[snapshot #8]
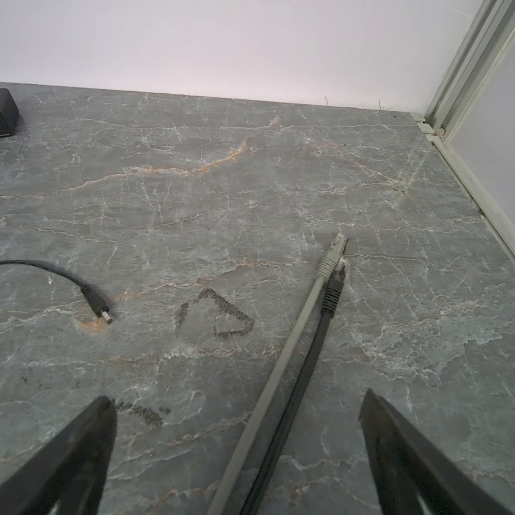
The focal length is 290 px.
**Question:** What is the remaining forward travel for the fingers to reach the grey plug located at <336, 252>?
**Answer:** approximately 12.2 centimetres

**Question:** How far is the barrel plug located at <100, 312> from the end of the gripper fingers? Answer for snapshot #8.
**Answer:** approximately 12.2 centimetres

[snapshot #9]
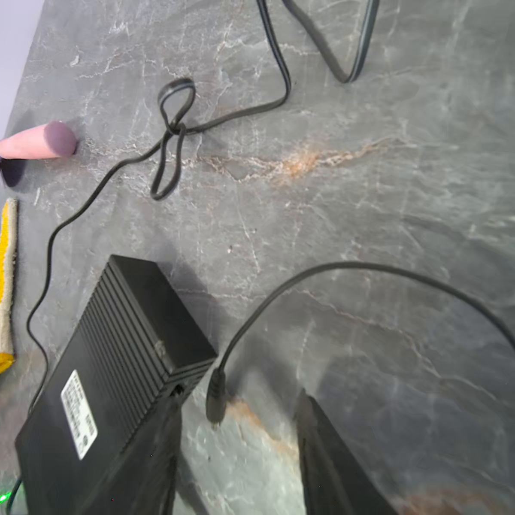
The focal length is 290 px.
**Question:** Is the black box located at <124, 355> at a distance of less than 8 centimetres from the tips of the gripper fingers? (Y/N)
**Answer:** Y

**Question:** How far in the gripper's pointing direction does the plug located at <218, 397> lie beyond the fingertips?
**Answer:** approximately 2.5 centimetres

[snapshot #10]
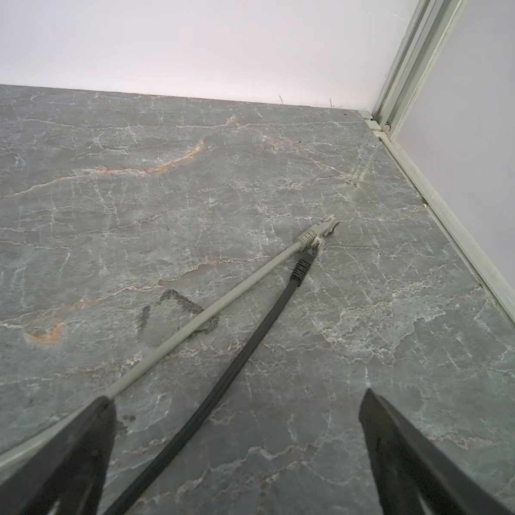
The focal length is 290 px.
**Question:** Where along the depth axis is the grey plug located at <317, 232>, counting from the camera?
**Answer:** approximately 23.3 centimetres

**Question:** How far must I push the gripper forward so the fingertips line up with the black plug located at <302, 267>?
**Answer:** approximately 12.0 centimetres

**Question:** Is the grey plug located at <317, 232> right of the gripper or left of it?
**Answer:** right

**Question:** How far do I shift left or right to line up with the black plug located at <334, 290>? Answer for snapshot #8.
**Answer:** right 6.5 centimetres

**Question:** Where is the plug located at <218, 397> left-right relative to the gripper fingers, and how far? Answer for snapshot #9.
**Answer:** left 0.8 centimetres

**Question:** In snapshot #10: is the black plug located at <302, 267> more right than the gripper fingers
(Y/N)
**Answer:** Y

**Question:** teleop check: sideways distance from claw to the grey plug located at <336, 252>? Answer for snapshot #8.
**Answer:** right 7.2 centimetres

